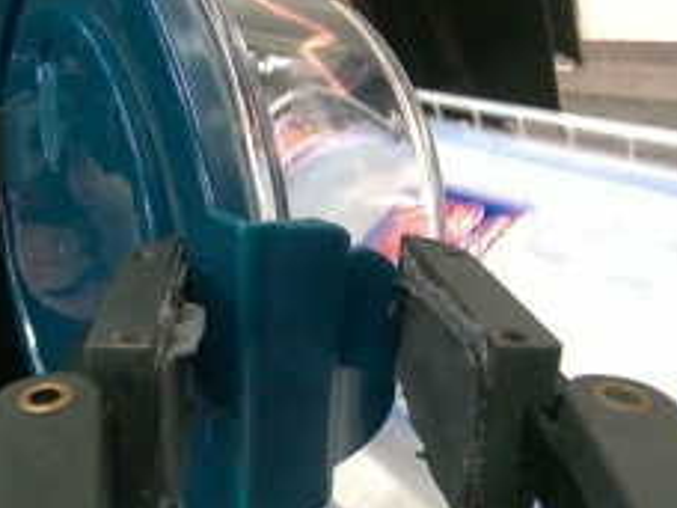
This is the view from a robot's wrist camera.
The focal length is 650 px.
**Question:** Is the distance from the camera to the spot at pixel (x=432, y=363) greater than the distance to the spot at pixel (x=328, y=200)?
**Answer:** no

**Question:** What's the camera's distance to the spot at pixel (x=648, y=301)? Report lengths in cm.
**Answer:** Maybe 20.1 cm.

**Question:** depth check: the spot at pixel (x=580, y=402) vs the spot at pixel (x=663, y=13), which is farther
**Answer:** The spot at pixel (x=663, y=13) is further away.

**Question:** Pick the nearer of the spot at pixel (x=357, y=49) and the spot at pixel (x=108, y=46).
**Answer:** Closer: the spot at pixel (x=108, y=46)

**Question:** need distance the spot at pixel (x=108, y=46) to the spot at pixel (x=663, y=13)
Report lengths in cm.
**Answer:** 192.3 cm

**Question:** Determine the distance from the spot at pixel (x=432, y=363) to the spot at pixel (x=648, y=301). Report lengths in cm.
**Answer:** Looks like 13.5 cm.

